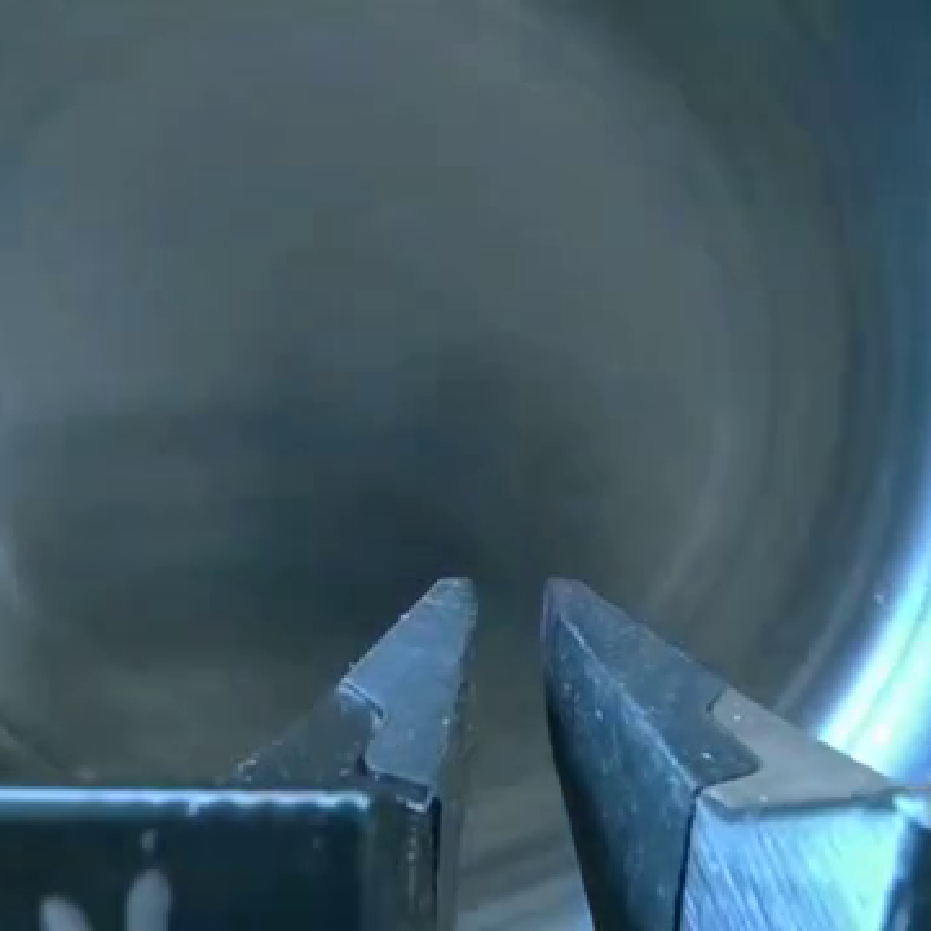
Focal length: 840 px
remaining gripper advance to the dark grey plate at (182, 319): 3 cm
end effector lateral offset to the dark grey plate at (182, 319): Left 5 cm
